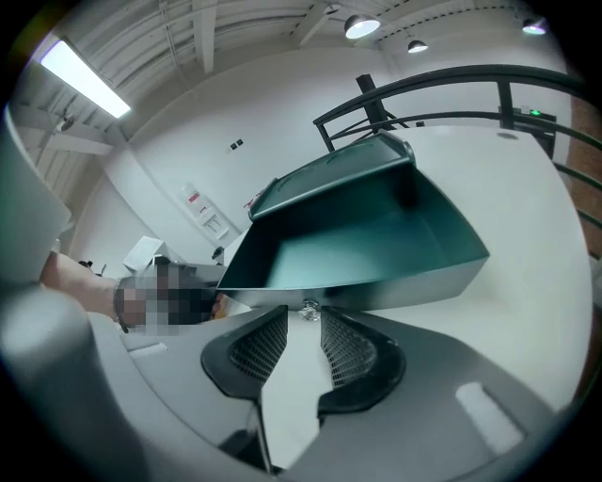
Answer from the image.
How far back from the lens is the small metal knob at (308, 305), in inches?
around 4.1 inches

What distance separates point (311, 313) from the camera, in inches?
around 4.0 inches

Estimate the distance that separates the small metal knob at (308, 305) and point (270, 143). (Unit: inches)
around 101.3 inches

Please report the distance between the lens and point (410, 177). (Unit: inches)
around 4.6 inches

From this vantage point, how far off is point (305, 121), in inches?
around 79.5 inches

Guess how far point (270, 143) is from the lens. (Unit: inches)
around 80.2 inches

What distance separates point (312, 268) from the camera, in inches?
around 6.7 inches

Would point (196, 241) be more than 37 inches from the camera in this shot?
yes

